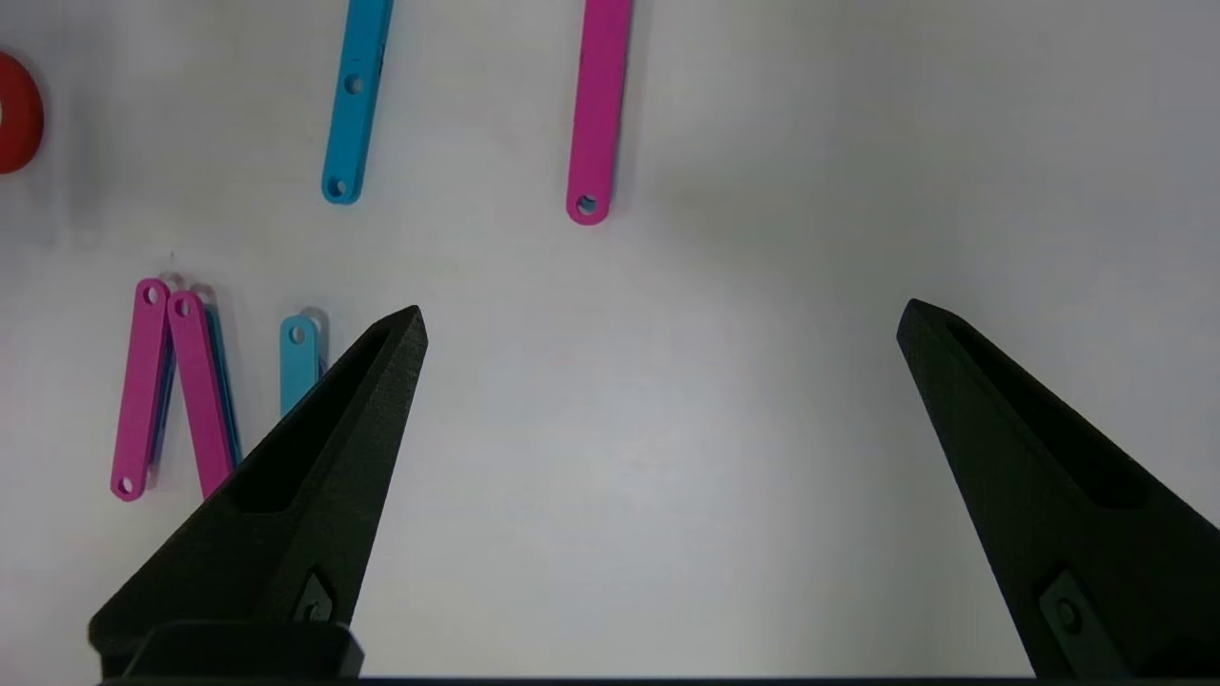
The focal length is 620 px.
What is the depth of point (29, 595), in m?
0.39
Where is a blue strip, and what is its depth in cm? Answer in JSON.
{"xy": [366, 34], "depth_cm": 29.5}
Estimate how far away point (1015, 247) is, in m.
0.26
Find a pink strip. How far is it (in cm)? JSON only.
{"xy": [607, 36], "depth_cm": 27.1}
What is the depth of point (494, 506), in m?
0.32
